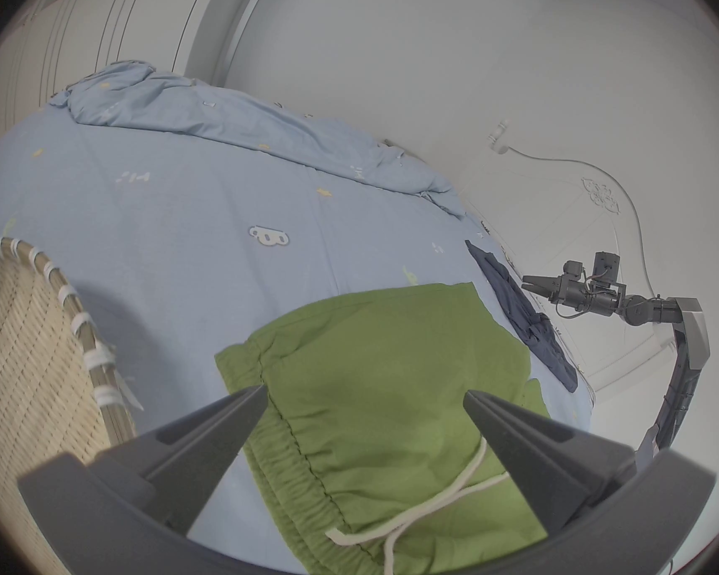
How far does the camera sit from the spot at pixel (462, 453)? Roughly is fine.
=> 173 mm
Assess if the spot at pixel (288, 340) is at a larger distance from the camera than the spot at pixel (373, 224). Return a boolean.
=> false
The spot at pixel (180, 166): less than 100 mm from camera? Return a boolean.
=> false
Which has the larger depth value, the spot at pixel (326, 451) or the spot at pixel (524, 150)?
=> the spot at pixel (524, 150)
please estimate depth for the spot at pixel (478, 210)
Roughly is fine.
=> 1106 mm
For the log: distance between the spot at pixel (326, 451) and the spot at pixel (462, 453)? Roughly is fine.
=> 146 mm
